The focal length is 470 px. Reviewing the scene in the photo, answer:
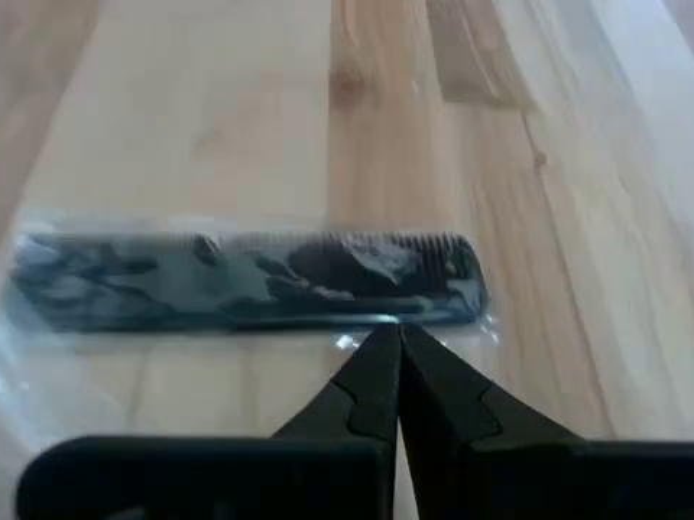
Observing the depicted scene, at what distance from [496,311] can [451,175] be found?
50 millimetres

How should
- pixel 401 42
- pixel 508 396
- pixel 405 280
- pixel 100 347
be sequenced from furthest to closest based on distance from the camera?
pixel 401 42 → pixel 405 280 → pixel 100 347 → pixel 508 396

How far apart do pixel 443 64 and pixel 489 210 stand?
72mm

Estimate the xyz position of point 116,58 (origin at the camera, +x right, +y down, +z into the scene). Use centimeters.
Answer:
(-8.1, -7.1, 16.5)

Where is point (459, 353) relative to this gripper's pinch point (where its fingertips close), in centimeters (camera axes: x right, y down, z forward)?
(1.8, 0.6, 1.6)

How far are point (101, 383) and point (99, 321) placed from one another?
0.01 metres

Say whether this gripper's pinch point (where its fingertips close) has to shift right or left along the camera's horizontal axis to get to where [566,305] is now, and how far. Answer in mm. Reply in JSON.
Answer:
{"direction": "right", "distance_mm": 53}

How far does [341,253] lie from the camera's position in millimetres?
136

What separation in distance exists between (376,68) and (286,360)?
0.391 ft

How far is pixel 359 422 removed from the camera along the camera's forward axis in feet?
0.20

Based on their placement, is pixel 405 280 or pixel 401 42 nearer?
pixel 405 280

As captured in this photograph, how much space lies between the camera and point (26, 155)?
14.0cm

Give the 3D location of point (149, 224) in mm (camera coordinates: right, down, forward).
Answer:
(-56, -10, 133)

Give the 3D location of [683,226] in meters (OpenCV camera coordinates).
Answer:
(0.116, -0.012, 0.159)

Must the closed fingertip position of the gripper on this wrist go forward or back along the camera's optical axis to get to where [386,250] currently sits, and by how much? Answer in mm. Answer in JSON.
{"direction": "forward", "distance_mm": 30}

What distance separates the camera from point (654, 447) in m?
0.04

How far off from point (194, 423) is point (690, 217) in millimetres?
172

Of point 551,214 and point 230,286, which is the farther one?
point 551,214

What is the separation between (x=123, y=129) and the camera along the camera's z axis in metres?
0.15

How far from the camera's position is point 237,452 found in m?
0.04

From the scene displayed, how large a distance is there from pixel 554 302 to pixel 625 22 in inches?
6.57

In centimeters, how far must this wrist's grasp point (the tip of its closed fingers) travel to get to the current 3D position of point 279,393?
3.2

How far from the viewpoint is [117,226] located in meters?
0.13

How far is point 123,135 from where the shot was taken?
0.487 ft

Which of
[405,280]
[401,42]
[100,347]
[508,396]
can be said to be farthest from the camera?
[401,42]

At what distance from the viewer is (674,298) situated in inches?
5.62

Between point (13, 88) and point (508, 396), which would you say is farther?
point (13, 88)
